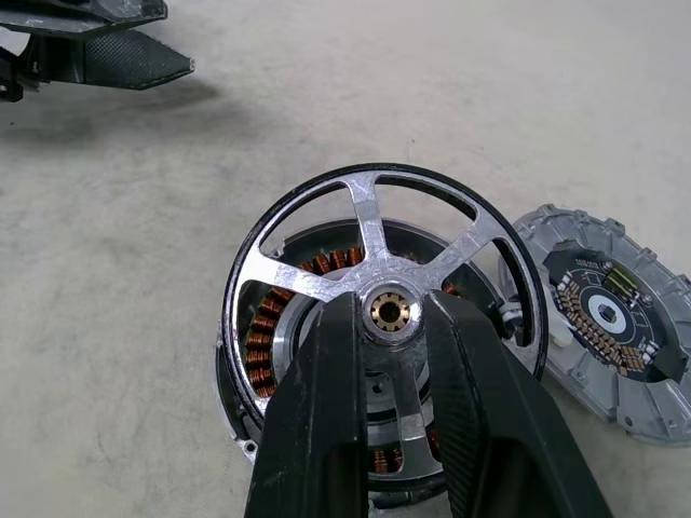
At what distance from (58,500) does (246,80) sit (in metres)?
0.19

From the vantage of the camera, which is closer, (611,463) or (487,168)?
(611,463)

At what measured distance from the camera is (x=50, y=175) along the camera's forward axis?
0.18 m

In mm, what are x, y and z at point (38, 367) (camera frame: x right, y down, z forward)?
(-101, 36, 140)

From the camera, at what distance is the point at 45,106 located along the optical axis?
20.3 cm

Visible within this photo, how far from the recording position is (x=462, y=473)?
65 mm

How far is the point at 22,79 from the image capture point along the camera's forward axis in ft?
0.56

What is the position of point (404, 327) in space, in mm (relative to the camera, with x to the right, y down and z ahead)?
(15, 16, 101)

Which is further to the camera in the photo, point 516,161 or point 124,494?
point 516,161

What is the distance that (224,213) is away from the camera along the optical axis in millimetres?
175

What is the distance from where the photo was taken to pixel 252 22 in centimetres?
25.0

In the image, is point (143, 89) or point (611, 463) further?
point (143, 89)

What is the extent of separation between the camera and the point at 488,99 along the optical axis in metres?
0.23

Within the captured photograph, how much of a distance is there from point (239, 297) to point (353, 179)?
0.04 metres

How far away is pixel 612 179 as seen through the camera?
0.664ft

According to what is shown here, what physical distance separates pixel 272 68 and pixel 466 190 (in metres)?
0.16

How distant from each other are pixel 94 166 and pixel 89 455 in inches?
4.74

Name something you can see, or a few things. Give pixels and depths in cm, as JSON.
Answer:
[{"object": "motor housing", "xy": [266, 344], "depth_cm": 11.2}, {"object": "lid", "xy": [606, 314], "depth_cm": 14.2}, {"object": "spoked rotor", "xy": [367, 254], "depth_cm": 10.6}]
